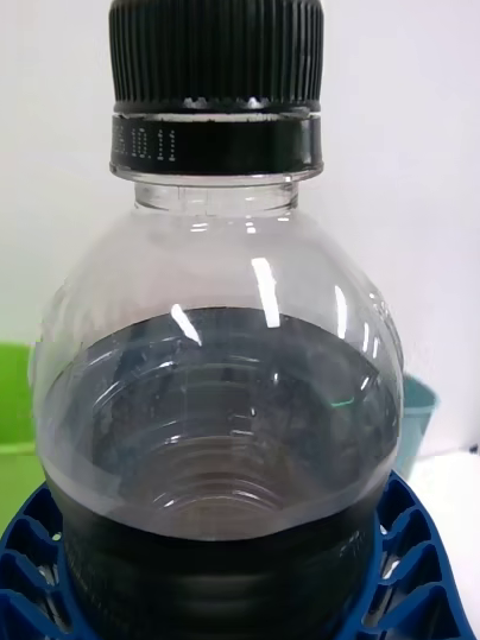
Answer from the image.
Between the surface at [367, 202] and the surface at [26, 27], which is at greater depth?
Answer: surface at [367, 202]
What's the z-distance of the surface at [416, 226] from the camera (m)? No need to be exact. Just the number.
Answer: 0.60
Say which is more distant from the camera: the surface at [421, 417] or the surface at [93, 49].
Answer: surface at [421, 417]
